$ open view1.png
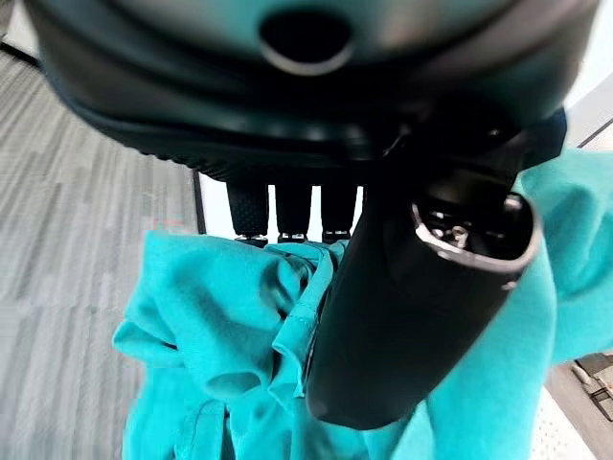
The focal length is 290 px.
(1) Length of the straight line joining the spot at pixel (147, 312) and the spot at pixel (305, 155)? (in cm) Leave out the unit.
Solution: 9.0
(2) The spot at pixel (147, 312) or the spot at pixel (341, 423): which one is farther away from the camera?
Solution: spot at pixel (147, 312)
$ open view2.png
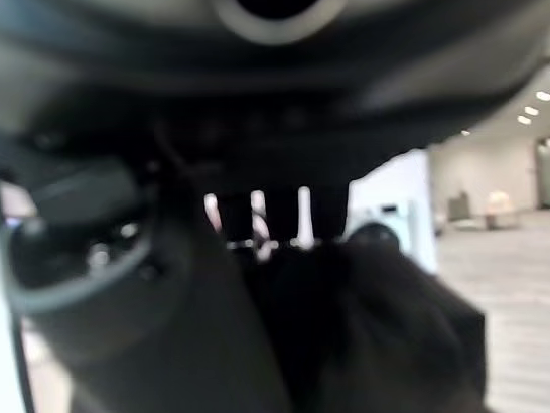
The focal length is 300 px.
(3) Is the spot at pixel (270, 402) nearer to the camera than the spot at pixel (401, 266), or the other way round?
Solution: spot at pixel (270, 402)
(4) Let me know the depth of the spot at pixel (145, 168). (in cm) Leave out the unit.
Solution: 6.2
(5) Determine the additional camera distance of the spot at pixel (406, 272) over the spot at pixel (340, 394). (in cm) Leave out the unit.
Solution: 2.0
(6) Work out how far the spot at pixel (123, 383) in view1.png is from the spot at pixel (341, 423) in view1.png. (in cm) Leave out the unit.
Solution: 62.3
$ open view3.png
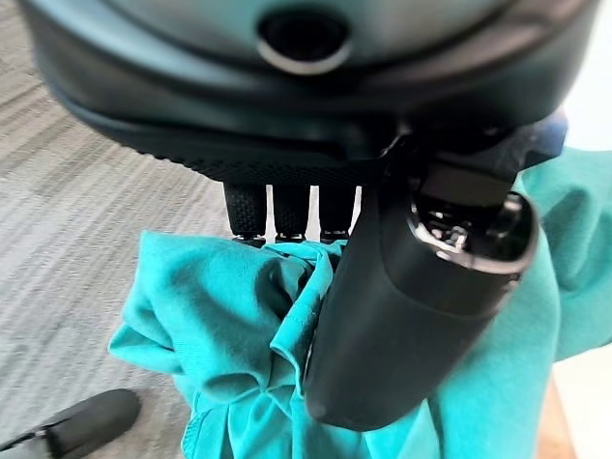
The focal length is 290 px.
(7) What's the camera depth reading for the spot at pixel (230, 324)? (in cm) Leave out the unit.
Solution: 9.4
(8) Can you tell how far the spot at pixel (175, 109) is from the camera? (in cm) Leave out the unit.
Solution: 5.3
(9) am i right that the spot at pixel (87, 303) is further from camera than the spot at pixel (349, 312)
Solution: yep
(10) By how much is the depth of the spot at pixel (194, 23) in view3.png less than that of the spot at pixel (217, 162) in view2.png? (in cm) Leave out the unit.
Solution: 2.3
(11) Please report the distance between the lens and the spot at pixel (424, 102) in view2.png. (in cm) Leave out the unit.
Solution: 6.0
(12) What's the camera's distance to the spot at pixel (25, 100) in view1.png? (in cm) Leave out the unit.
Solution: 80.8
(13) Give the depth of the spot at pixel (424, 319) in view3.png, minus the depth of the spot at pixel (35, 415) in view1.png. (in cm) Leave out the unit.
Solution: -37.7
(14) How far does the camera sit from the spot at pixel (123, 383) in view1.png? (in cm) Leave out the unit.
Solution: 53.9
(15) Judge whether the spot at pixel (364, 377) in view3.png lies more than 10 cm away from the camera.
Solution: nope
